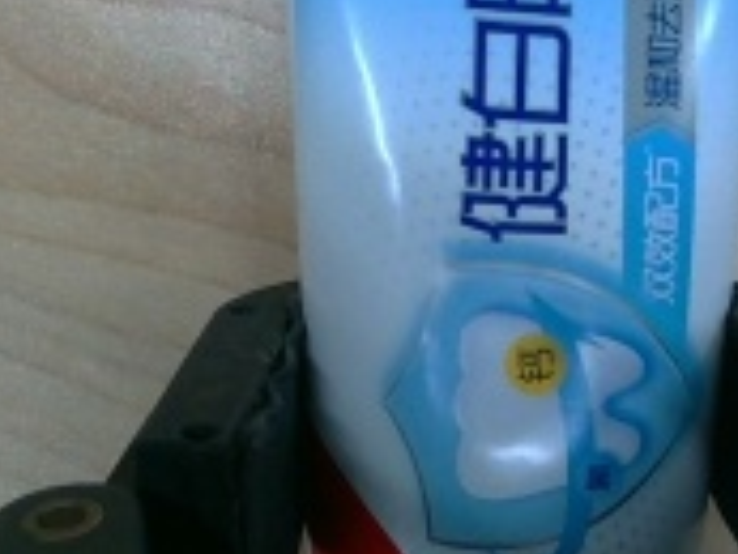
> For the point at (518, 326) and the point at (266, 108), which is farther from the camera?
I think the point at (266, 108).
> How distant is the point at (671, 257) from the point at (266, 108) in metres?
0.049 m
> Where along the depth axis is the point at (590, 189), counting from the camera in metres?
About 0.088 m from the camera.
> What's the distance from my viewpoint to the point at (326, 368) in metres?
About 0.081 m.
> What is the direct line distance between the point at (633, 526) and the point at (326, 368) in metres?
Straight line: 0.029 m.
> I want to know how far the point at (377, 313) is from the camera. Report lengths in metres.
Approximately 0.077 m.
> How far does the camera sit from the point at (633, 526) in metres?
0.076 m, roughly.
